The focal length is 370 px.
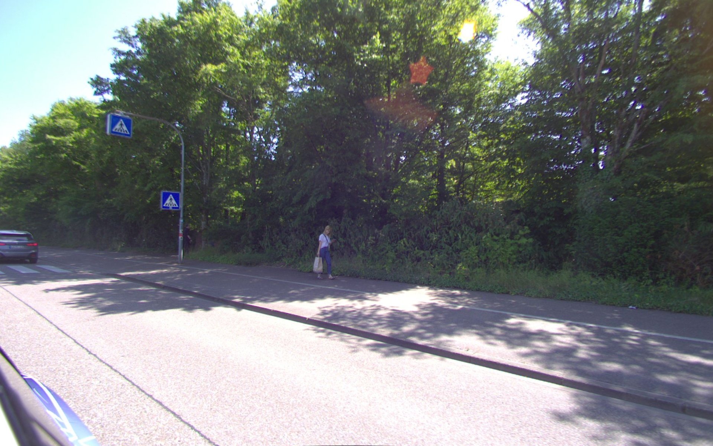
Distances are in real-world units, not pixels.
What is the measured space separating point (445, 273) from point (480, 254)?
1034mm

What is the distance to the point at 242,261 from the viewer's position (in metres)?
15.6

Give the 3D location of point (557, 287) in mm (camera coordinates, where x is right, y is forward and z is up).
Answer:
(4431, 7930, -1356)

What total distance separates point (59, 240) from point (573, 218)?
43.9 m

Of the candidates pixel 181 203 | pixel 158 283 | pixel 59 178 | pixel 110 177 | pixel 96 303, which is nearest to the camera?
pixel 96 303

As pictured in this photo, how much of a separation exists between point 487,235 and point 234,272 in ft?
29.0

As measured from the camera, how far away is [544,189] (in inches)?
422

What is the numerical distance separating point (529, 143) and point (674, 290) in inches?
230

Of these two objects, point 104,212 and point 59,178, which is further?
point 59,178

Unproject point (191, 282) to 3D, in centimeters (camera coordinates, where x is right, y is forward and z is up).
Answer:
(-494, 1151, -182)

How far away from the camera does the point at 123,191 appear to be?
75.4ft

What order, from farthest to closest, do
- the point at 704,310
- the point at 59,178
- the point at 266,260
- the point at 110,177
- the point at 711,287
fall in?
the point at 59,178
the point at 110,177
the point at 266,260
the point at 711,287
the point at 704,310

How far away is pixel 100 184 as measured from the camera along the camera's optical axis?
2735cm

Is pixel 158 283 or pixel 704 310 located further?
pixel 158 283

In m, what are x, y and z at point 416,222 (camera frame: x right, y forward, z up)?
(2.18, 12.37, -0.04)

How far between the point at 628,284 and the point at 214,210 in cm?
1883

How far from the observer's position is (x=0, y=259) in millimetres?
16224

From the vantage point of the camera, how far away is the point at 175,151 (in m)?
18.7

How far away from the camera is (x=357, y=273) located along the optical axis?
37.7 ft

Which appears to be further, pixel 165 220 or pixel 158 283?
pixel 165 220

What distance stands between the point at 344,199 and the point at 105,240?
945 inches

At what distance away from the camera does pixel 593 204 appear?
30.5ft

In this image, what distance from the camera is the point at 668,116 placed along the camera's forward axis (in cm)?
934
